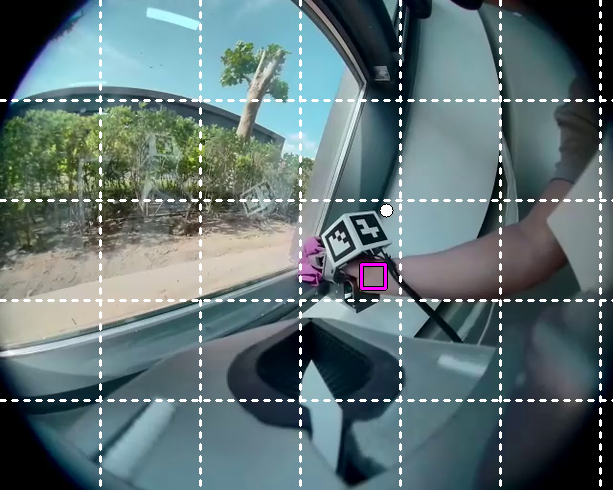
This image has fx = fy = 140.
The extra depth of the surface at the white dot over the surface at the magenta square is 12.6cm.
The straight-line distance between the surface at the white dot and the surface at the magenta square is 21.3cm.
